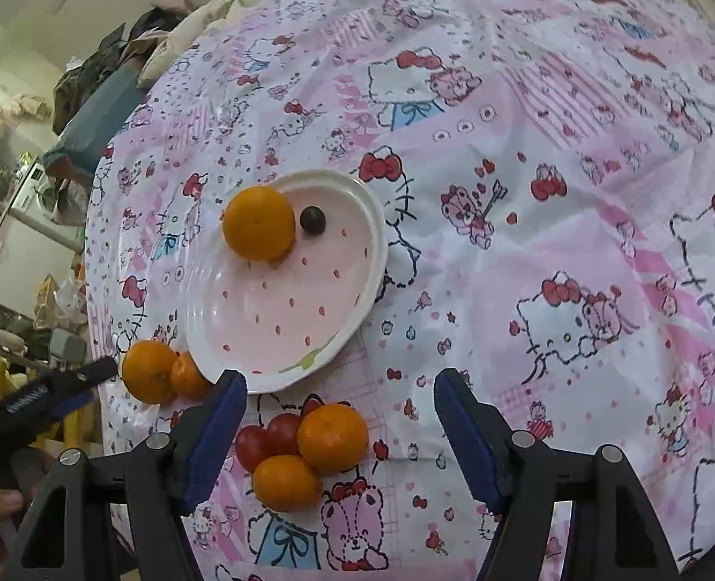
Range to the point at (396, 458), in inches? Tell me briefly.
Depth: 6.9 inches.
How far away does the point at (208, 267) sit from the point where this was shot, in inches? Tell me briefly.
Depth: 11.8 inches.
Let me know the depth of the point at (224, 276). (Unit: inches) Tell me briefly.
That's 11.8 inches.
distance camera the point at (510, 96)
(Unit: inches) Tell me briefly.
About 8.6 inches.
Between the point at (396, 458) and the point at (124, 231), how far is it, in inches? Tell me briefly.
approx 18.6 inches
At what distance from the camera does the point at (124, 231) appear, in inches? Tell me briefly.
It's about 15.8 inches away.
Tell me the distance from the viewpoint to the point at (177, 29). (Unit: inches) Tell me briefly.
Its depth is about 24.4 inches.
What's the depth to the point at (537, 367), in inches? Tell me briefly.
The depth is 6.2 inches.
